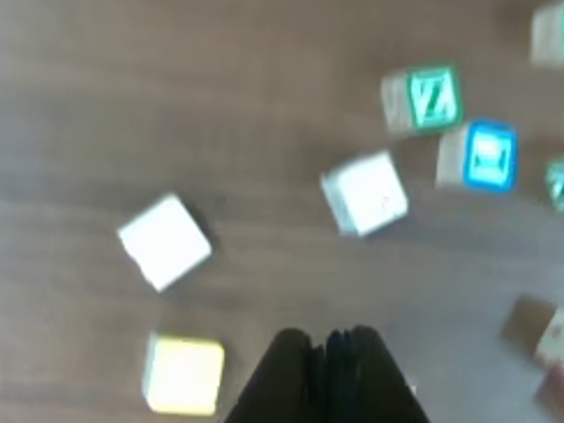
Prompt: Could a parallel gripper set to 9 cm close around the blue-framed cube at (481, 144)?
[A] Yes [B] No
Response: A

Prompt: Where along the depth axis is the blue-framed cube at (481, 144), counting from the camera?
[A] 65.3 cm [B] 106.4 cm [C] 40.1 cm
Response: C

